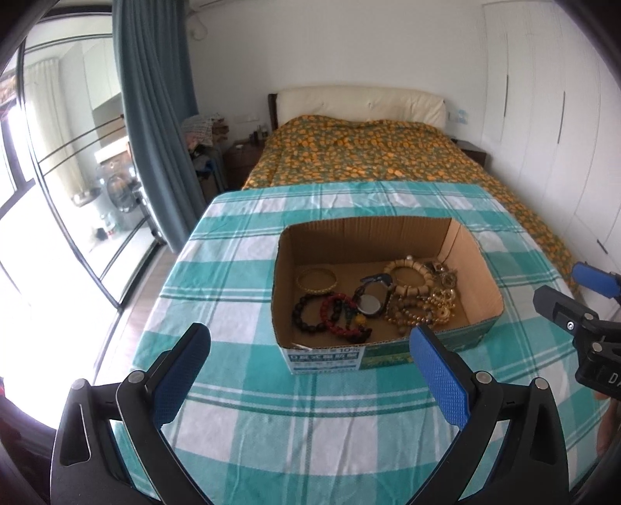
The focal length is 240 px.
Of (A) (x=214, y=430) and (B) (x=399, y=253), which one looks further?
(B) (x=399, y=253)

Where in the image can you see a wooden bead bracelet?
(410, 276)

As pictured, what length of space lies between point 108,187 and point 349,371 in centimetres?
262.0

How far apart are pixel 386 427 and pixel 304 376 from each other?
0.123 meters

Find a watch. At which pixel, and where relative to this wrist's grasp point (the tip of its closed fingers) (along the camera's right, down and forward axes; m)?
(371, 299), offset (0.094, 0.028, 0.217)

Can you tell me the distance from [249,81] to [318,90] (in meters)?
0.689

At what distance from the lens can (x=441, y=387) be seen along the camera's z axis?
0.235ft

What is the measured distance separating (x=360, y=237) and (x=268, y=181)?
1.143 m

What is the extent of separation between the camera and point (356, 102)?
70.97 inches

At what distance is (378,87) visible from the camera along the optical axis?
70.16 inches

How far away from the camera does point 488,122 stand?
5.860ft

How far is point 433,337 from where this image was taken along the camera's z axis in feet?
0.302

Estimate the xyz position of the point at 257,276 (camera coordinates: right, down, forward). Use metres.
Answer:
(-0.090, 0.034, 0.415)

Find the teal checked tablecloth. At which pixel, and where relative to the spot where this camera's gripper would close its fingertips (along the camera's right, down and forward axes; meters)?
(272, 420), offset (-0.043, 0.159, 0.106)

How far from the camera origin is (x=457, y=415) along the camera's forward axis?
5.6 centimetres

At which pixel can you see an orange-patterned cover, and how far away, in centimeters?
(369, 155), 159.5 centimeters

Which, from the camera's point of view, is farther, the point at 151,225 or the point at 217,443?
the point at 151,225

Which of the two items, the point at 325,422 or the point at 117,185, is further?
the point at 117,185

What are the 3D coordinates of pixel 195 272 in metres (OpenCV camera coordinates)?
(-0.223, 0.029, 0.437)

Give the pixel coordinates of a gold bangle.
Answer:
[316,281]

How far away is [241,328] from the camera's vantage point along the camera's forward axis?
33.9 centimetres

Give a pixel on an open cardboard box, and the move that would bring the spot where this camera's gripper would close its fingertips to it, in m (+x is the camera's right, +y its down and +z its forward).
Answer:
[485, 280], offset (0.251, -0.003, 0.141)

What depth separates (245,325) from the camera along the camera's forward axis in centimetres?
34.2
